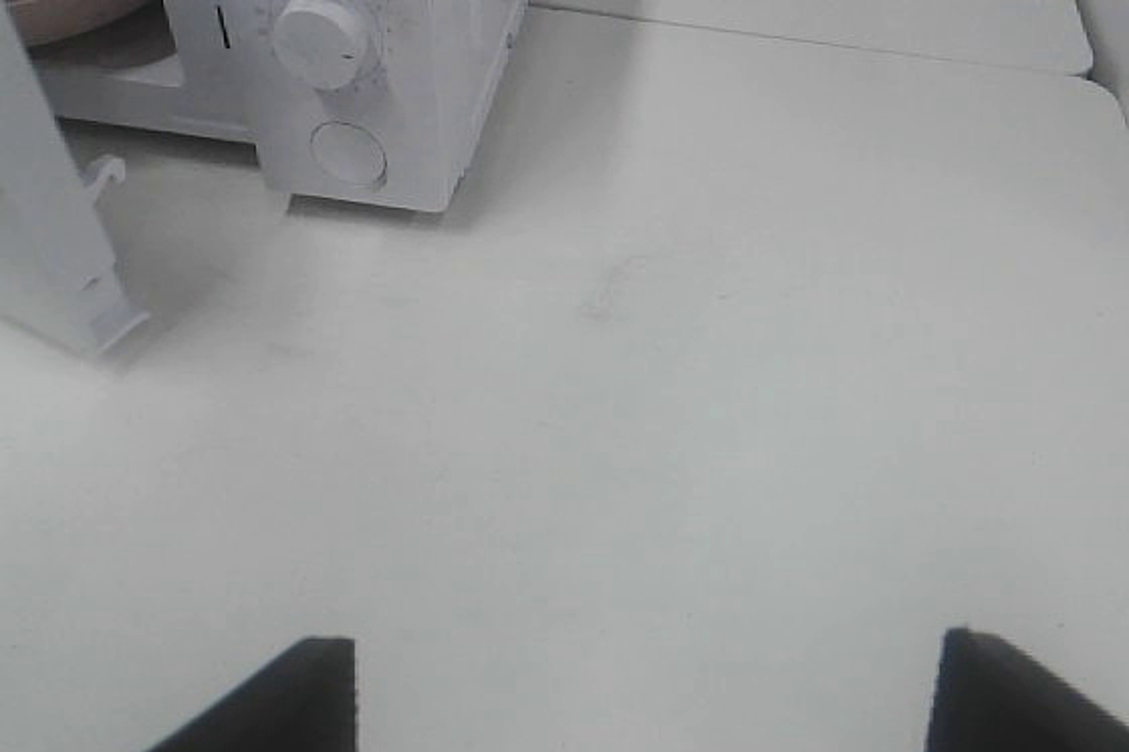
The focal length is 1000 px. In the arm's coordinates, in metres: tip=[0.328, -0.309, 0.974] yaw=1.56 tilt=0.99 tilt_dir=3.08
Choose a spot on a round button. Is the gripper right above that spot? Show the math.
Round button: at (351, 156)
Going straight down, the gripper lands: below the picture
Gap right in the picture ≈ -0.118 m
Gap up in the picture ≈ 0.356 m
Picture right, in the arm's axes = (cos(yaw), sin(yaw)) = (cos(1.56), sin(1.56)) = (0.011, 1.000)
Picture up, in the arm's axes = (-sin(yaw), cos(yaw)) = (-1.000, 0.011)
Move = gap right × picture right + gap up × picture up = -0.118 × (0.011, 1.000) + 0.356 × (-1.000, 0.011) = (-0.357, -0.114) m
Target = tip + move = (0.328, -0.309) + (-0.357, -0.114) = (-0.029, -0.423) m
Distance to move = √((-0.357)² + (-0.114)²) = 0.375 m
Lined up (within 0.02 m)? 0.375 ≥ 0.02, so no
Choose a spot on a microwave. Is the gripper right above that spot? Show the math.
Microwave: at (359, 99)
Going straight down, the gripper lands: below the picture
Gap right in the picture ≈ -0.110 m
Gap up in the picture ≈ 0.357 m
Picture right, in the arm's axes = (cos(yaw), sin(yaw)) = (cos(1.56), sin(1.56)) = (0.011, 1.000)
Picture up, in the arm's axes = (-sin(yaw), cos(yaw)) = (-1.000, 0.011)
Move = gap right × picture right + gap up × picture up = -0.110 × (0.011, 1.000) + 0.357 × (-1.000, 0.011) = (-0.358, -0.106) m
Target = tip + move = (0.328, -0.309) + (-0.358, -0.106) = (-0.030, -0.415) m
Distance to move = √((-0.358)² + (-0.106)²) = 0.373 m
Lined up (within 0.02 m)? 0.373 ≥ 0.02, so no
